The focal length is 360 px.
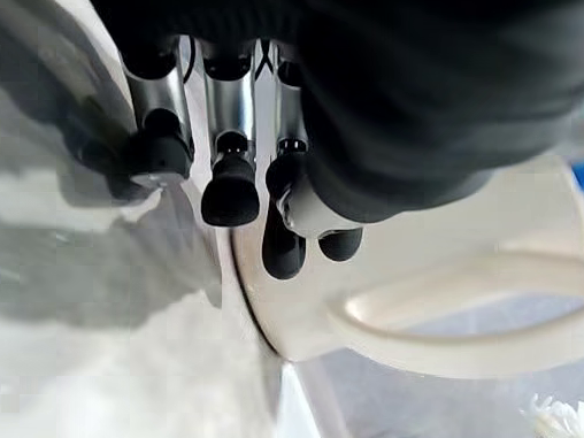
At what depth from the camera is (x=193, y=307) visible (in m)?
0.128

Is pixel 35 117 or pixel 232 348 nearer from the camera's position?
pixel 35 117

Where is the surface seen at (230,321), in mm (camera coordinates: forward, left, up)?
(158, 28, -46)

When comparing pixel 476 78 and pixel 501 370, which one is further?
pixel 501 370

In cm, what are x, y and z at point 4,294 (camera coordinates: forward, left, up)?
(6.0, 4.9, -1.3)

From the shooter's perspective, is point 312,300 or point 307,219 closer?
point 307,219

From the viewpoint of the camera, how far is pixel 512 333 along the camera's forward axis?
0.137 meters

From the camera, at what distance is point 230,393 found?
13.1 centimetres

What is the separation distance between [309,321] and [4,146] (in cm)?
14.8

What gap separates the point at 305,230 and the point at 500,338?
0.087m

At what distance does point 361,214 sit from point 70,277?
0.069m

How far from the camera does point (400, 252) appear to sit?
17.2 cm

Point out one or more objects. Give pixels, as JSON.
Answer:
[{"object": "handle", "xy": [485, 319]}]

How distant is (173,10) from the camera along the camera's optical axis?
0.231 ft

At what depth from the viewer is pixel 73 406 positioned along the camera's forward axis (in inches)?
2.45

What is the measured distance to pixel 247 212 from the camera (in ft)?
0.448

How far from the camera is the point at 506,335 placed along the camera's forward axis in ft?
0.456

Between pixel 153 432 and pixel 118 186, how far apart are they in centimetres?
7.1
